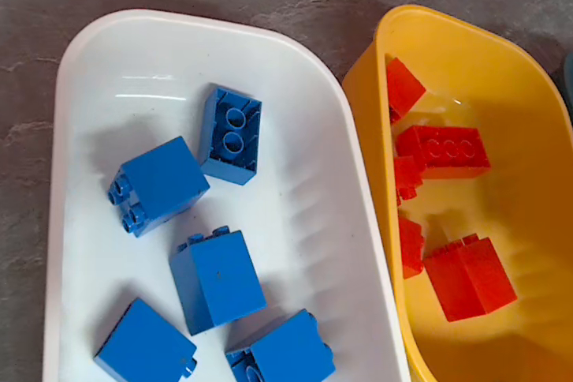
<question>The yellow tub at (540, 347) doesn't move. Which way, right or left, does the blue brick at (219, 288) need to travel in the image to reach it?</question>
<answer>Right.</answer>
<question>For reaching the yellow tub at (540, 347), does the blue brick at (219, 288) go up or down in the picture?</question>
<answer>Down.</answer>
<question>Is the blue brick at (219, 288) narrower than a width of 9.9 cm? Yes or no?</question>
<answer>Yes.</answer>
